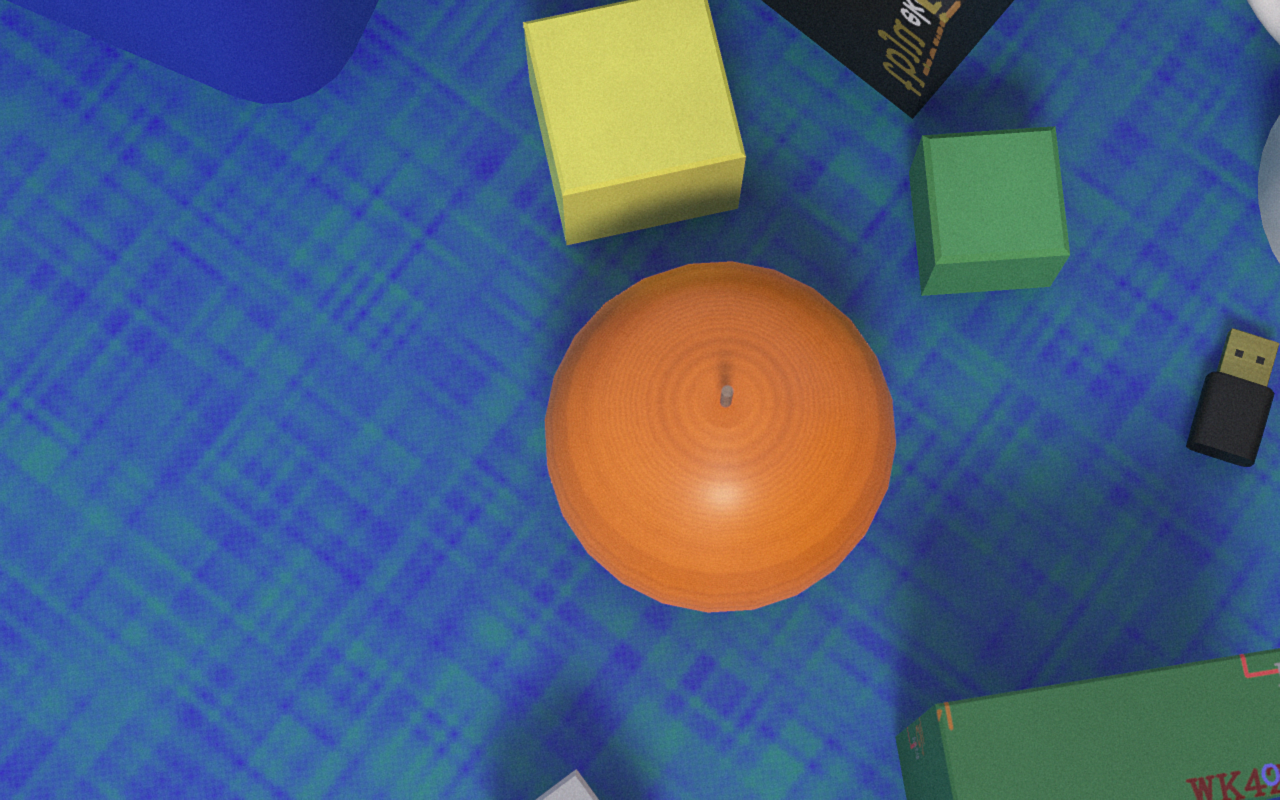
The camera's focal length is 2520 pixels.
More than 44in between the camera and the USB stick at column 1235, row 401?
No.

Estimate the distance from the camera to point column 47, row 114.
24.6in.

The cube at column 988, row 210 is how far from the camera?
23.1in.

distance from camera to point column 187, row 292?
24.2in.

Estimate the distance from the camera to point column 656, row 75.
22.9in.

How far does the camera sit from point column 677, row 499?
21.1in.

Q: distance between the USB stick at column 1235, row 401 and the cube at column 988, row 210?
3.0in.

